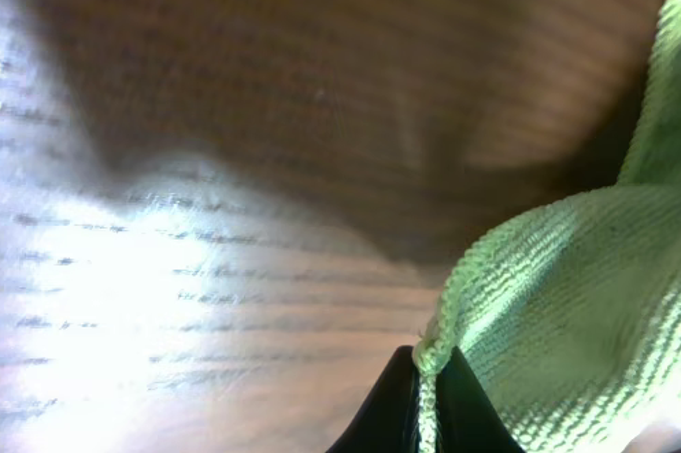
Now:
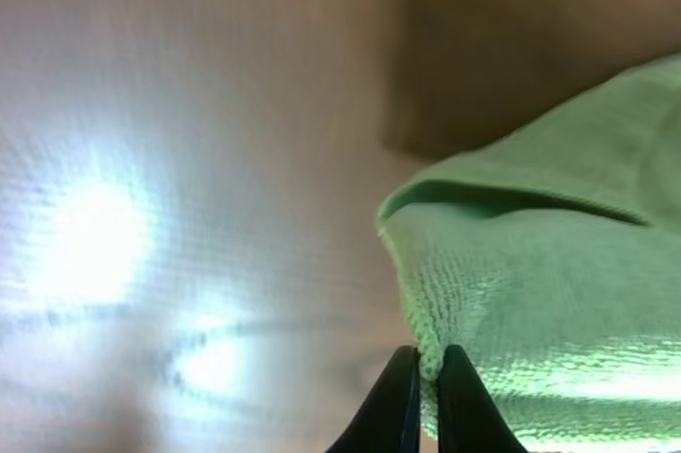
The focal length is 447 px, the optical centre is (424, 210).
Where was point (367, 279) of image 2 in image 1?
[345, 286]
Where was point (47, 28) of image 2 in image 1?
out of view
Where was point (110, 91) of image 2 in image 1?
out of view
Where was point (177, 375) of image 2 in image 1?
out of view
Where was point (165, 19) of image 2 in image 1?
out of view
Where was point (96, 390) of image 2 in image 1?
out of view
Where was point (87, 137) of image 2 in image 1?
out of view
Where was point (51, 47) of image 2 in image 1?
out of view
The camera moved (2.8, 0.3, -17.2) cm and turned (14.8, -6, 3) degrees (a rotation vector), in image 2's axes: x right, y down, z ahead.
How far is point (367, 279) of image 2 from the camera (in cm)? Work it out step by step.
Match in image 1: (345, 286)
Lens distortion: small
Without the rotation = (345, 286) rotated by (-14.8, 6, -3) degrees = (396, 415)
Parallax in y = 415 − 279 = 136 px
Pixels from centre = 415 − 210 = 205 px
Depth = (focal length × move down − pixels from centre × move ahead) / parallax = (447 × 0.3 − 205 × (-17.2)) / 136 = (134.1 − (-3526)) / 136 = 3660.1 / 136 = 26.9 cm
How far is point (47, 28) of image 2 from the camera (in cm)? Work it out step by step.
Match in image 1: out of view, so can't triangulate
Estimated depth ≈ 17.8 cm
